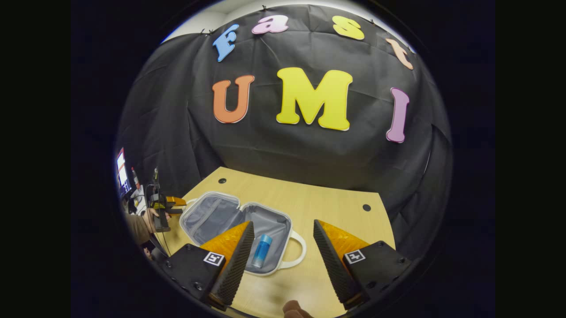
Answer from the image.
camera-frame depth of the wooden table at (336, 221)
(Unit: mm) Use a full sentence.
Seen from the camera, the wooden table at (336, 221) lies at a depth of 560 millimeters.
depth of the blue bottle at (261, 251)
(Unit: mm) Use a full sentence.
Seen from the camera, the blue bottle at (261, 251) lies at a depth of 390 millimeters.
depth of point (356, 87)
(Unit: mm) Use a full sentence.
Seen from the camera, point (356, 87) lies at a depth of 474 millimeters.
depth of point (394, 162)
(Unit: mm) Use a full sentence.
Seen from the camera, point (394, 162) lies at a depth of 610 millimeters.
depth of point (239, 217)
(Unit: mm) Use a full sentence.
Seen from the camera, point (239, 217) lies at a depth of 515 millimeters.
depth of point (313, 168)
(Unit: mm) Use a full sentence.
Seen from the camera, point (313, 168) lies at a depth of 772 millimeters.
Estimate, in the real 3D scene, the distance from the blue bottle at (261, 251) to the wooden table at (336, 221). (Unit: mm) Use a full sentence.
The distance separating the blue bottle at (261, 251) and the wooden table at (336, 221) is roughly 346 millimeters.
